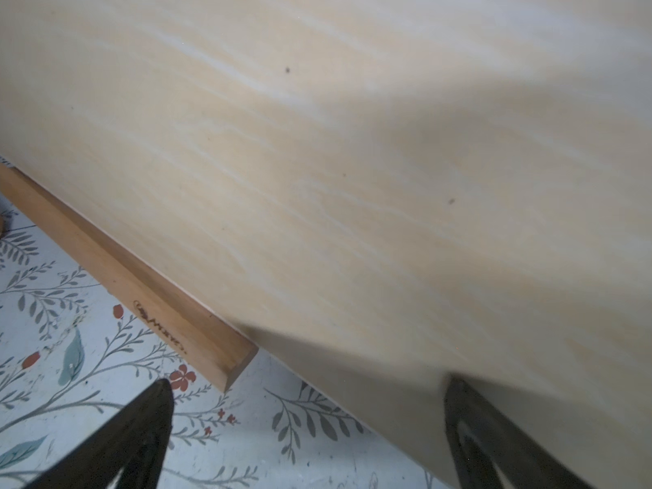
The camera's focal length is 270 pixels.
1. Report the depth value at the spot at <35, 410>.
roughly 147 mm
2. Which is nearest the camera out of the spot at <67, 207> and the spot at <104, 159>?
the spot at <104, 159>
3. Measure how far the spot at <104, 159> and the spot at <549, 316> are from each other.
roughly 168 mm
